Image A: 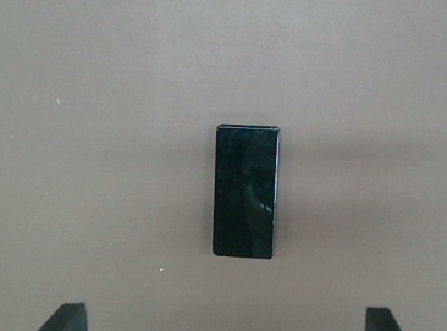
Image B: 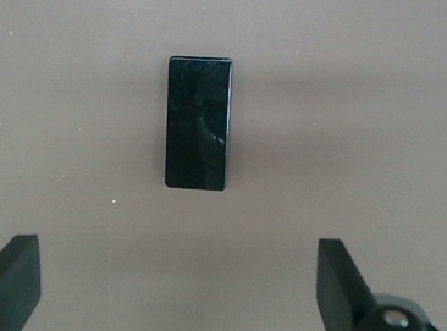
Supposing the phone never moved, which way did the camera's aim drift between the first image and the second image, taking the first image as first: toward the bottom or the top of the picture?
The bottom.
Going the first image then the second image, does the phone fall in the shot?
No.
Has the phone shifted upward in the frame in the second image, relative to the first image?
Yes.
